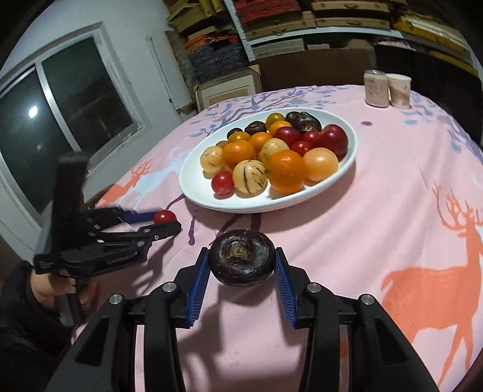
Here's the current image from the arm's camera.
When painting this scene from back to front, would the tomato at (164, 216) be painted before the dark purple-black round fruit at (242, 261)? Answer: yes
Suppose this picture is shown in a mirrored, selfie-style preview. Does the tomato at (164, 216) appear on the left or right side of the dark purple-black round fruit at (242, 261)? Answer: right
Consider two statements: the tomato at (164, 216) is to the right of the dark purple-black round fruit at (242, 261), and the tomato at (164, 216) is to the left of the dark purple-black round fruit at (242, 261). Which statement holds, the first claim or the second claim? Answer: the second claim
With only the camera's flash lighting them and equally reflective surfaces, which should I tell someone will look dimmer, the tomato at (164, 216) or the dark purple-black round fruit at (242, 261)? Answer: the tomato
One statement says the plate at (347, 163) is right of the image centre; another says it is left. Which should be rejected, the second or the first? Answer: the second
